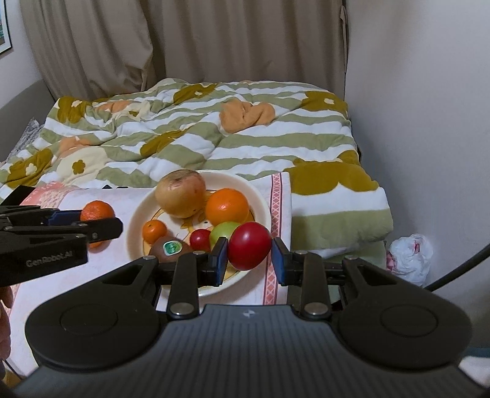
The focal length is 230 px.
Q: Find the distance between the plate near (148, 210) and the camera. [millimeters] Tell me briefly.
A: The plate near (148, 210) sits 326 mm from the camera.
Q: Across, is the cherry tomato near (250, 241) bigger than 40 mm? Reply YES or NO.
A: NO
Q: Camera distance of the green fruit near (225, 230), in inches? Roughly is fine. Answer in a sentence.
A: The green fruit near (225, 230) appears at a camera distance of 10 in.
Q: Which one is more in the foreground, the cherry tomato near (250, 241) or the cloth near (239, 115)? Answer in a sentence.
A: When the cherry tomato near (250, 241) and the cloth near (239, 115) are compared by distance to the camera, the closer is the cherry tomato.
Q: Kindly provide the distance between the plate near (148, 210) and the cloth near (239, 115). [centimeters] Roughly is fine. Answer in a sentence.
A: The direct distance between the plate near (148, 210) and the cloth near (239, 115) works out to 62 cm.
